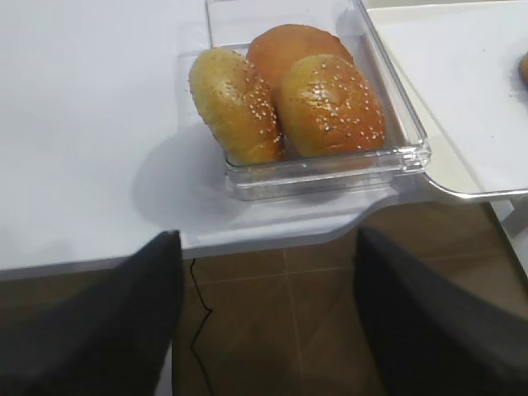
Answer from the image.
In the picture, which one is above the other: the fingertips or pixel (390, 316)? The fingertips.
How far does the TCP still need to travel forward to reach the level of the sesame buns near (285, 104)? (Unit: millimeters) About 146 mm.
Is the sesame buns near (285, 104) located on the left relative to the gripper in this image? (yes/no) no
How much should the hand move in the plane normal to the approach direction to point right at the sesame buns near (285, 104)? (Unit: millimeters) Right 13 mm, up 22 mm.
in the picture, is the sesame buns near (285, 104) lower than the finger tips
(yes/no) No.
